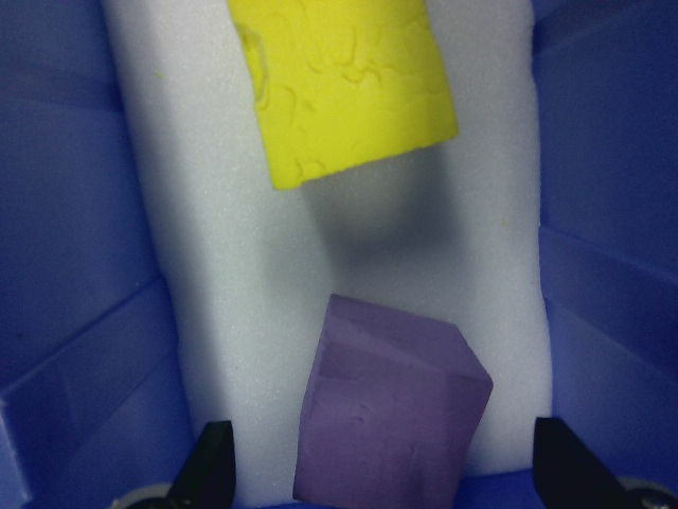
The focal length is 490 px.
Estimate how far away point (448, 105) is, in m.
0.146
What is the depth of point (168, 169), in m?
0.209
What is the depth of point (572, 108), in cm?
17.7
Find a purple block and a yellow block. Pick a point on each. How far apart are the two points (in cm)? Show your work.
Purple block: pixel (393, 424), depth ≈ 17.2 cm
Yellow block: pixel (344, 85), depth ≈ 14.5 cm
Offset in the image plane ≈ 11.1 cm
Depth offset = 17.2 - 14.5 = 2.7 cm
Total distance = √(offset in the image plane² + depth offset²) = √(11.1² + 2.7²) = 11.4 cm
